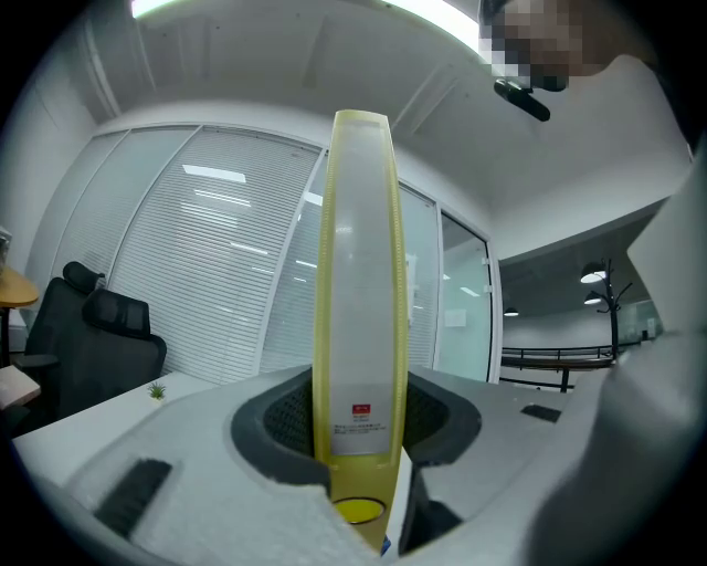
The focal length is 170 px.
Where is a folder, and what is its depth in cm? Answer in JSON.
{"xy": [356, 333], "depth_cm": 6.6}
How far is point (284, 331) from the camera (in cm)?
77.3
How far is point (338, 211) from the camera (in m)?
0.08
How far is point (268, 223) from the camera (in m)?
0.84
